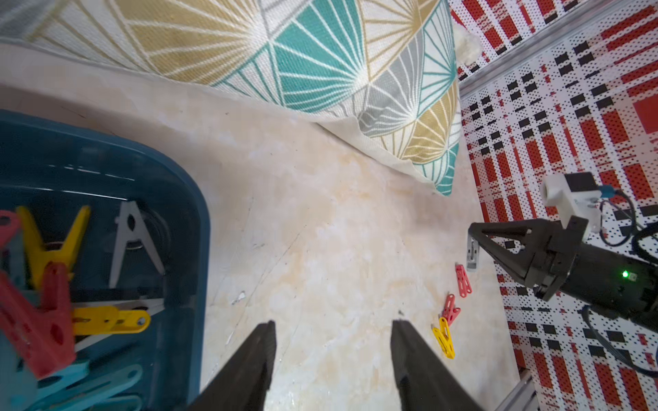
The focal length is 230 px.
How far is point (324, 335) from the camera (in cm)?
25.2
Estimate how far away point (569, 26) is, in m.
0.54
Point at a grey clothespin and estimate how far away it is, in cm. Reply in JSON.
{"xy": [472, 253], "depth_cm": 31.5}
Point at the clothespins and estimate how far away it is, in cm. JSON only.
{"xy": [106, 320], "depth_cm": 13.3}
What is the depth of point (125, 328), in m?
0.14
